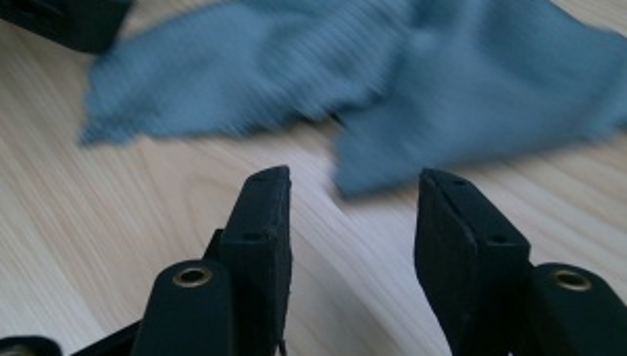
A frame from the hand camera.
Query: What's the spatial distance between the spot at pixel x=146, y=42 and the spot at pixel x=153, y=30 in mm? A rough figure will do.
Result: Around 7 millimetres
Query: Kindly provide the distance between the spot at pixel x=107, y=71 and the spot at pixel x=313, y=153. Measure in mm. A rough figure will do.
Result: Around 86 millimetres
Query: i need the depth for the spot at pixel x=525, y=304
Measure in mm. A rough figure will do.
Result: Around 66 millimetres
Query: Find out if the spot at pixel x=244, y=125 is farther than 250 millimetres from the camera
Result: No
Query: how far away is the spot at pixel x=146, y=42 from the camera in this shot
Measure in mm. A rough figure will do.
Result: Around 178 millimetres
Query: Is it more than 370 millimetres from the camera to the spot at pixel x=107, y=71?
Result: No
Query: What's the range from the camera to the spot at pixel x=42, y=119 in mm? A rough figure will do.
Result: Around 168 millimetres
